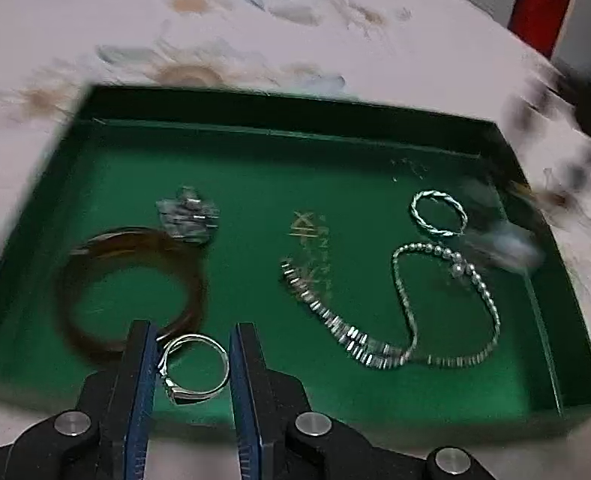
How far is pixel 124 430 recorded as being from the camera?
7.6cm

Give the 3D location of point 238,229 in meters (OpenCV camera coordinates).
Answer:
(-0.032, -0.006, 0.260)

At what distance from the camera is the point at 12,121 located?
11.41 inches

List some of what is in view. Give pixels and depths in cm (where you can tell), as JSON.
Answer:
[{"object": "silver chain", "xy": [339, 325]}, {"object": "brown bangle", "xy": [133, 284]}, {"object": "silver ring", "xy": [193, 370]}, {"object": "small twisted ring", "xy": [438, 213]}, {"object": "pearl necklace", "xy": [474, 280]}, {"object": "green tray", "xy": [24, 228], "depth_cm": 20.7}]

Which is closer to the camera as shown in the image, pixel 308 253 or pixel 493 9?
pixel 308 253

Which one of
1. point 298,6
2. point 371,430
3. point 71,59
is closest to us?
point 371,430

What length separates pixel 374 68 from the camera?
41.5cm

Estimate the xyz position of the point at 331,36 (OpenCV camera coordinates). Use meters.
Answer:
(0.046, -0.210, 0.453)

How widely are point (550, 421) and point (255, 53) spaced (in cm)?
36.7

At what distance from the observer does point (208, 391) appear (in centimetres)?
19.4

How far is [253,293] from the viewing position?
0.762ft

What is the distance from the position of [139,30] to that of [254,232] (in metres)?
0.285

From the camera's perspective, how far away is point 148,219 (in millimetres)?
253

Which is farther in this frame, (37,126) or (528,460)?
(37,126)

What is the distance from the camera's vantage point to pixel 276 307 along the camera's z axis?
0.754 feet

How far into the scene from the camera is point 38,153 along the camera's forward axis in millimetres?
273

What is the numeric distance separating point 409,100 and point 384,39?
133mm

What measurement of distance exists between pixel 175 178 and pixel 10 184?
108 mm
